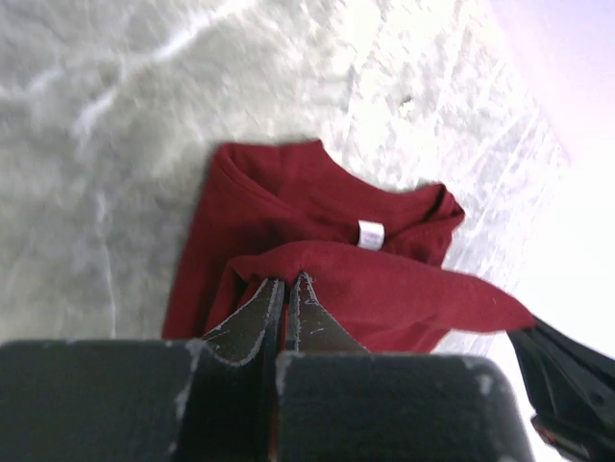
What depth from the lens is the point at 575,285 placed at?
68.8 cm

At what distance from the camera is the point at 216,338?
80 mm

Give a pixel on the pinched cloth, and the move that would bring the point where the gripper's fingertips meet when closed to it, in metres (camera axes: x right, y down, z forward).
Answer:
(384,289), offset (0.045, 0.010, 0.039)

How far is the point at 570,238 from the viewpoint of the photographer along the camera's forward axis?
69.9 cm

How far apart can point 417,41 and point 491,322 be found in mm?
185

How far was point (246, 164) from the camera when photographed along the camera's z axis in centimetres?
17.3

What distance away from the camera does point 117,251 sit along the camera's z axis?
148mm

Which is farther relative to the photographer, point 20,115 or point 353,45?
point 353,45

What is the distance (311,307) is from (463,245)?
36.6 cm

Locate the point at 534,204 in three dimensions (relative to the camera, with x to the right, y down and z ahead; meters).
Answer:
(0.358, -0.045, 0.584)

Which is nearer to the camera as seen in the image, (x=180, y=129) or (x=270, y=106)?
(x=180, y=129)

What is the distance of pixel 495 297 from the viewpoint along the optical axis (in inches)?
9.51

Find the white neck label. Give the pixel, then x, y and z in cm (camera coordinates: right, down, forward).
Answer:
[371, 234], at (4.3, 0.1, 25.1)

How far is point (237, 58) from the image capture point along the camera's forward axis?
0.154 m

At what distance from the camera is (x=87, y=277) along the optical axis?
0.470 feet

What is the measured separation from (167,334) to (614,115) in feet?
1.620

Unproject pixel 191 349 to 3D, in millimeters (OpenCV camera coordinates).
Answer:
(-11, 11, 36)

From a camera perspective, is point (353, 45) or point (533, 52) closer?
point (353, 45)

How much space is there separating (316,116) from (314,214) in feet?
0.172
